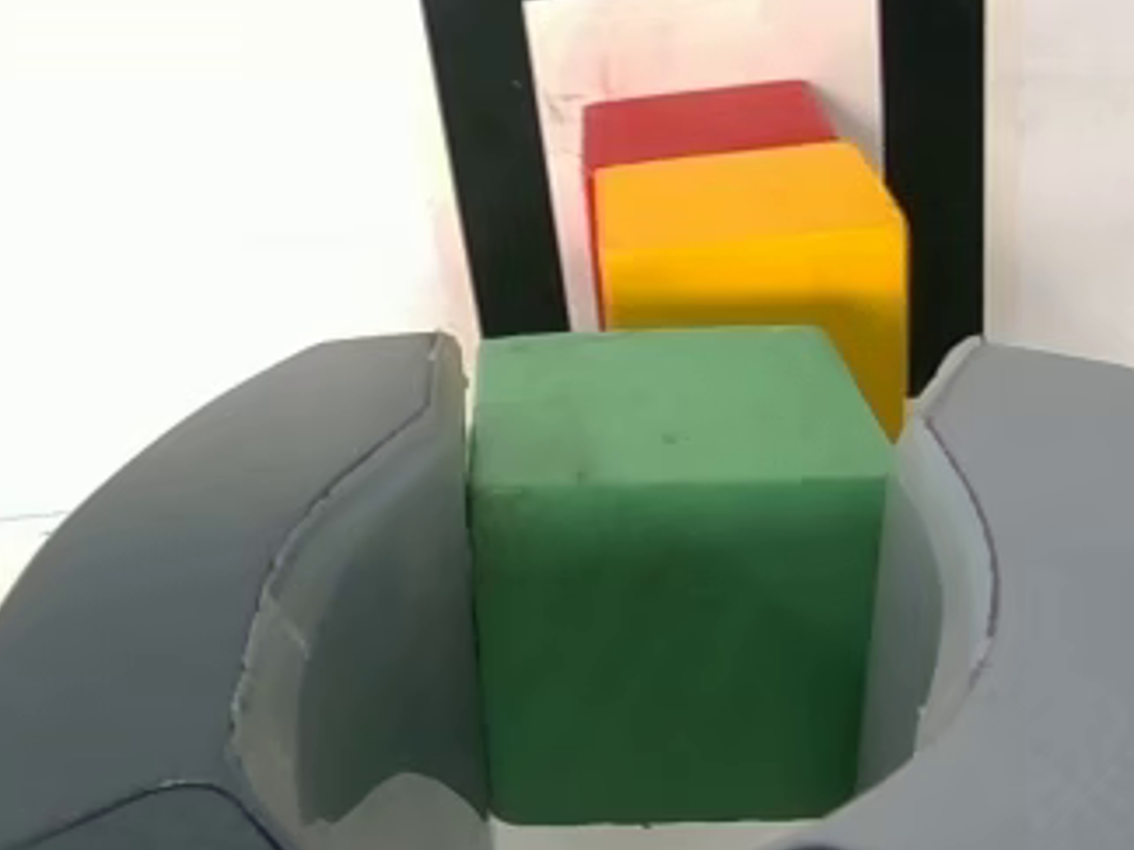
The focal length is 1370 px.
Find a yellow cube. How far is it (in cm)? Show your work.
Position in the image: (789, 236)
Endpoints: (603, 288), (904, 288)
Size in the image = 904 - 603 = 301 px
Physical size ≈ 4.0 cm
Distance = focal length * physical size / size in the image = 1370 * 4.0 / 301 = 18.2 cm
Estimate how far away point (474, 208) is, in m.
0.262
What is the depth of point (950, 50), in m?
0.241
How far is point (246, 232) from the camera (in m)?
0.268
